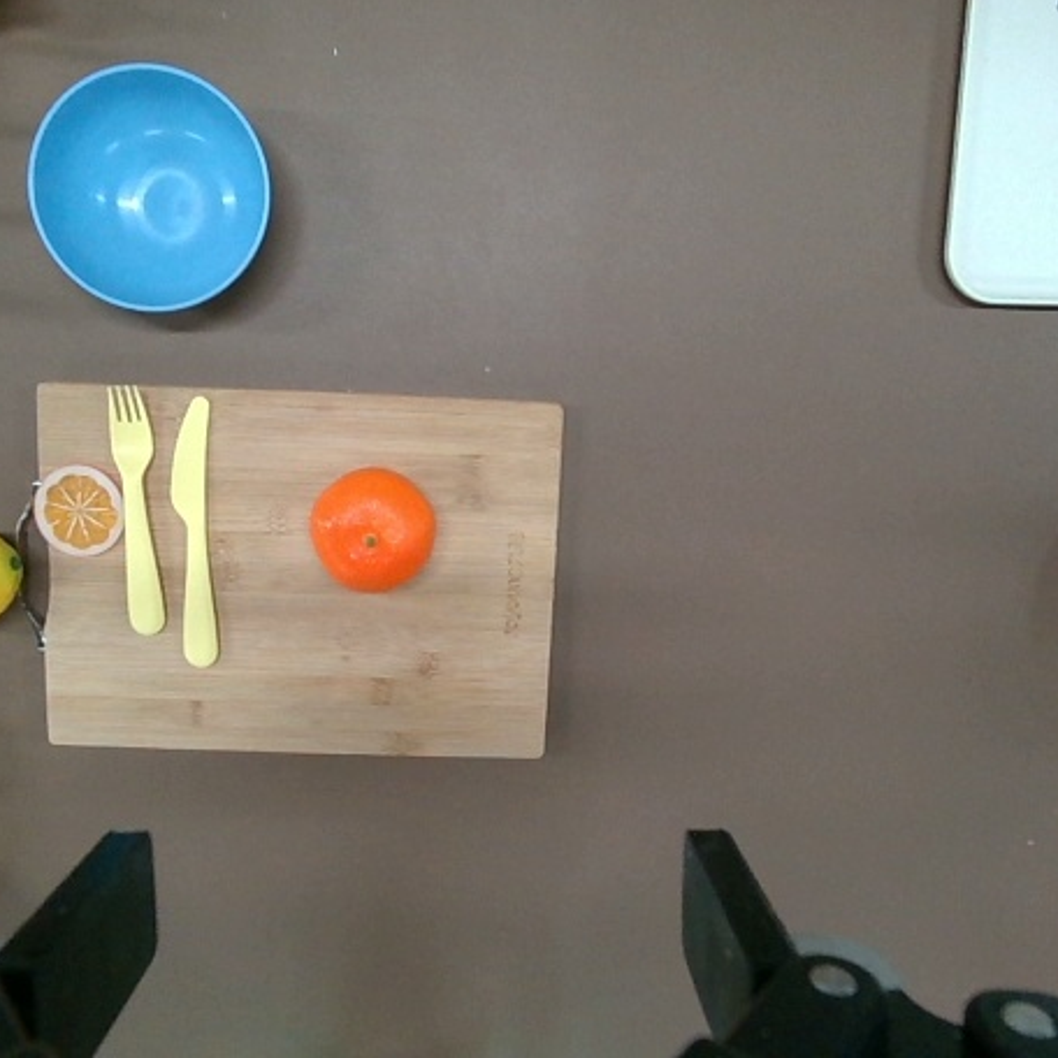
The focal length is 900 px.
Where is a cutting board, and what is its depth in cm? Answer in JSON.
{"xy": [421, 669], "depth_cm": 59.5}
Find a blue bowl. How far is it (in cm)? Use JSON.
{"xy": [149, 175], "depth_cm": 54.3}
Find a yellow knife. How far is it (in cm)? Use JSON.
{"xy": [189, 460], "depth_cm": 56.4}
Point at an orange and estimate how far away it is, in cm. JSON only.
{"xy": [370, 518], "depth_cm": 52.2}
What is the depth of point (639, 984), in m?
0.647
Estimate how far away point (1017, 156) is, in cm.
57.2
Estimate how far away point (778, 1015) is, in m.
0.098
